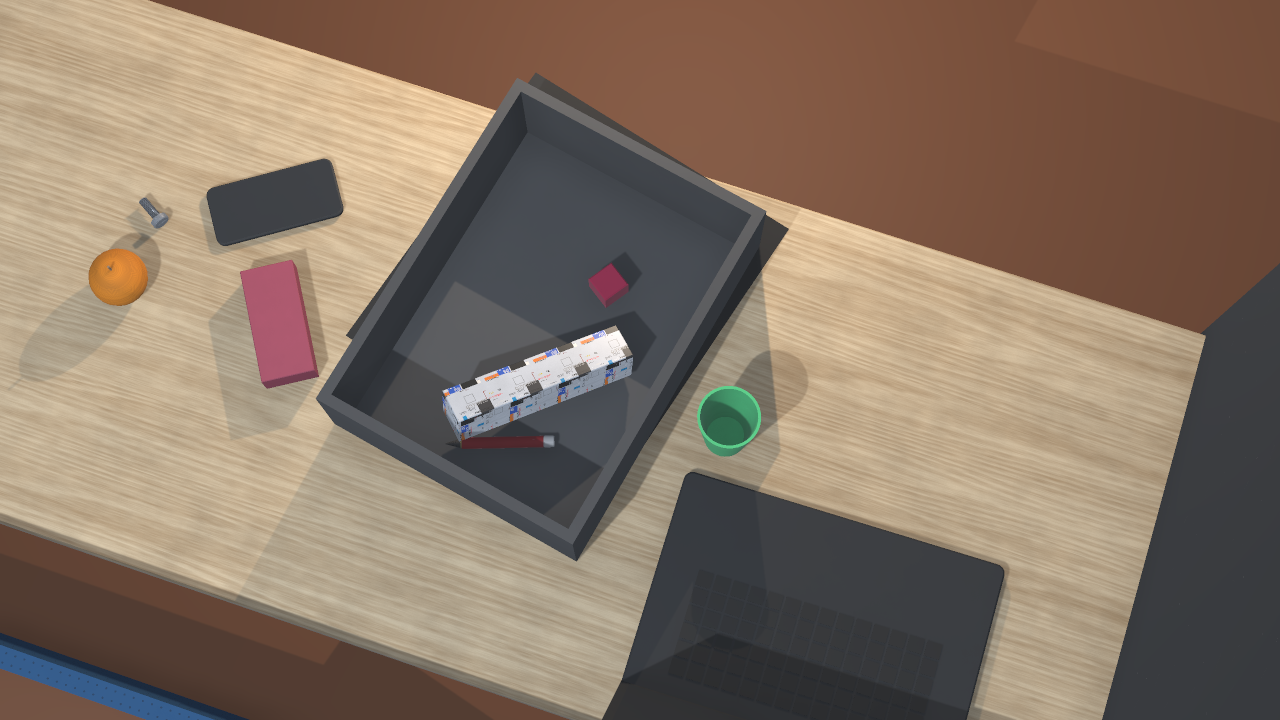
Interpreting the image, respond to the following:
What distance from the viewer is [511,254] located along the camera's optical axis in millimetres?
2025

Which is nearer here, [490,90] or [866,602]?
[866,602]

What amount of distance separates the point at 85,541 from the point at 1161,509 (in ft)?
3.724

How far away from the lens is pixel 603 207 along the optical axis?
203.9 cm

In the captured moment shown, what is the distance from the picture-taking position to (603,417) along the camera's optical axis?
1.980m

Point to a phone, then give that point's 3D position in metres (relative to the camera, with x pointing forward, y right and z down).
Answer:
(274, 202), at (2.035, -0.402, -0.173)

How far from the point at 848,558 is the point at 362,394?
54.5 cm

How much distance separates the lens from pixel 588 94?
272.9 centimetres

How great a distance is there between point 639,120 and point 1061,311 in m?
0.894

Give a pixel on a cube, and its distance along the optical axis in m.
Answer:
(608, 285), 1.985 m

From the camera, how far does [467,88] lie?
2731 mm

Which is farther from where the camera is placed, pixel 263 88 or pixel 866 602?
pixel 263 88

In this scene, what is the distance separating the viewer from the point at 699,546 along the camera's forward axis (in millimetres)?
1937

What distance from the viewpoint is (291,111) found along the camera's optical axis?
2071 mm

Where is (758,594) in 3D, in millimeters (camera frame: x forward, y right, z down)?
(1924, 123, 244)

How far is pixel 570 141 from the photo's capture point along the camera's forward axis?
6.595 feet

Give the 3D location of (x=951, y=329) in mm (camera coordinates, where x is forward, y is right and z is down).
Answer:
(2007, 338, -33)

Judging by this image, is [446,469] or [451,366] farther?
[451,366]

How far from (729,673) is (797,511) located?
0.604 feet
